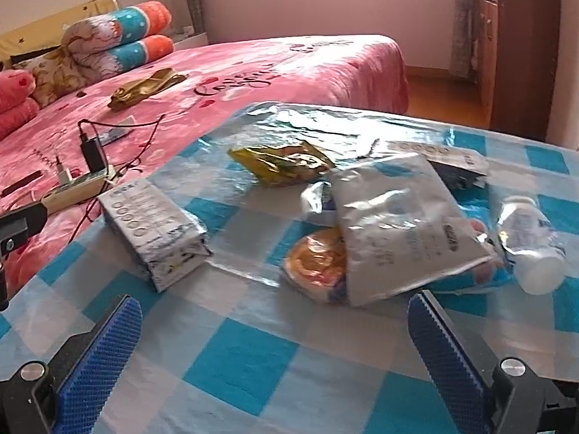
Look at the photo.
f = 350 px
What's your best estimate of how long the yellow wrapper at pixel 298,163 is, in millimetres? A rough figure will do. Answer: 87
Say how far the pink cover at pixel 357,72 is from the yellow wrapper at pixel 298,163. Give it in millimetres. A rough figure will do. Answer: 889
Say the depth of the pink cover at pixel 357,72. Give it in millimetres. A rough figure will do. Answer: 1088
